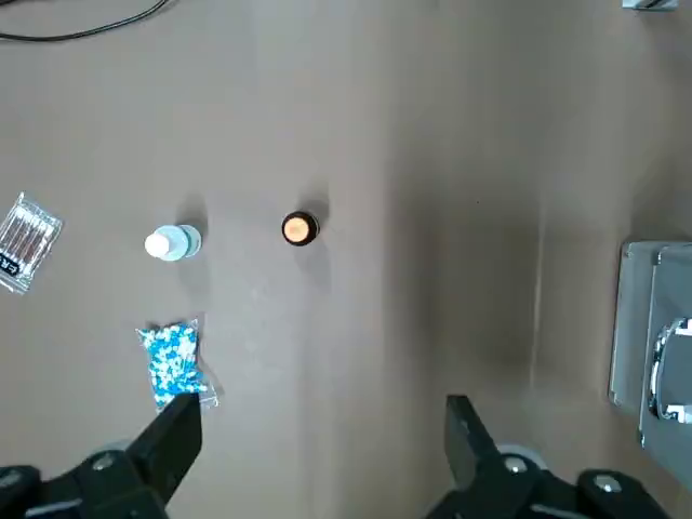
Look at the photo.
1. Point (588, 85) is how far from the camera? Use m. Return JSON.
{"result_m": 0.591}
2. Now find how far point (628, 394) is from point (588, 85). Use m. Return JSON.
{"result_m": 0.439}
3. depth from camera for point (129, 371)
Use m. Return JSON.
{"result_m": 0.623}
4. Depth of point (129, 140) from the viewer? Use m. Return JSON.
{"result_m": 0.590}
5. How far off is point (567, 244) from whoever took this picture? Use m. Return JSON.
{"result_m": 0.613}
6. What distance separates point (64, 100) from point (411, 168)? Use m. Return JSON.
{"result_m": 0.498}
